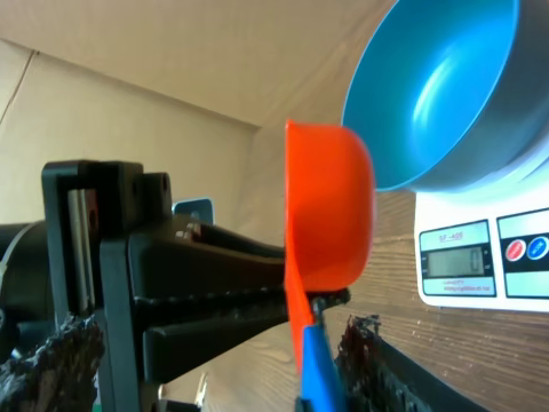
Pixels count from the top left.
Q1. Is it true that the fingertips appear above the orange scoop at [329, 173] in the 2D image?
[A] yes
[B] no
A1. [B]

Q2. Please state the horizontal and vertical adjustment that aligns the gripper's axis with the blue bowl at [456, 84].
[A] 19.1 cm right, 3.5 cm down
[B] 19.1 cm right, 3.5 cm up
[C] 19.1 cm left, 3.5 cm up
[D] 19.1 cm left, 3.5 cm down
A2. [B]

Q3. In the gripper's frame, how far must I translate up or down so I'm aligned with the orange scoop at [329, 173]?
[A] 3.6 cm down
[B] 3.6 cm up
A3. [B]

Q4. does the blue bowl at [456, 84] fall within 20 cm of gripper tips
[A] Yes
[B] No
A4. [B]

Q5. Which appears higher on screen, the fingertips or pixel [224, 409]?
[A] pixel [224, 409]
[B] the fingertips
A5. [B]

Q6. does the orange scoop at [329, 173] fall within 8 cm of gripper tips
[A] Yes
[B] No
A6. [A]

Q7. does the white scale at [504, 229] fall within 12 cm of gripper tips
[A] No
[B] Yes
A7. [A]

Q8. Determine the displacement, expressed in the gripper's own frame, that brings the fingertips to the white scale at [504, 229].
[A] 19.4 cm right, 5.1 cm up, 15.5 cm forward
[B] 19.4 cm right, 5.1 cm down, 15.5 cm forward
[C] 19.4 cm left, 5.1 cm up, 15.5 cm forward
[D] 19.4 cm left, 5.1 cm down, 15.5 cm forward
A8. [B]

